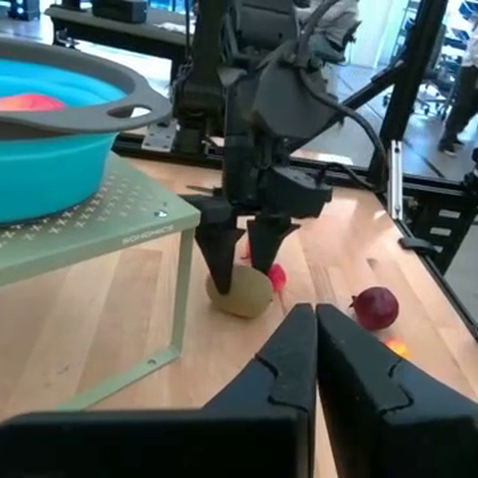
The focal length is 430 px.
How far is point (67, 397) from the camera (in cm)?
33.8
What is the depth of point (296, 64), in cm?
33.9
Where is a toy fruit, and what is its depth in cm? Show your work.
Location: (376, 303)
Edge pixels: (366, 289), (385, 327)
Size in the image = √((385 − 366)² + (327 − 289)²) = 42 px
True size ≈ 4.6 cm
Distance from the camera = focal length × true size ÷ size in the image = 430 × 4.6 ÷ 42 = 47.1 cm
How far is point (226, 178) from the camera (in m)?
0.427
